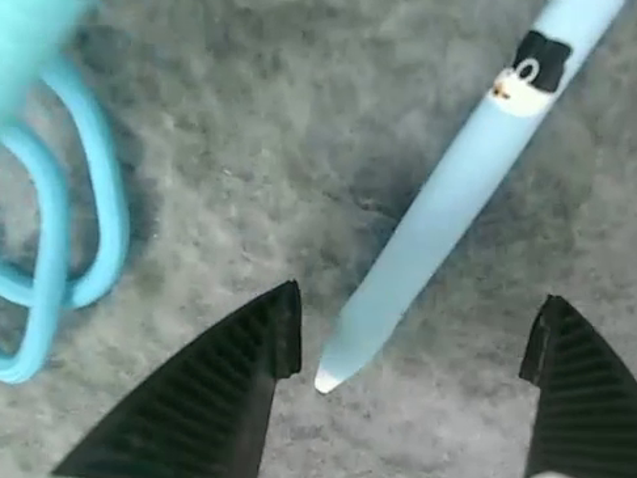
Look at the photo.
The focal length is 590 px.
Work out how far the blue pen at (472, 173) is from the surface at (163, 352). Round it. 8 cm
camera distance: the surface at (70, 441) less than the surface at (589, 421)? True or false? false
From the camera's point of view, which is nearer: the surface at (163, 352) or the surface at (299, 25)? the surface at (299, 25)
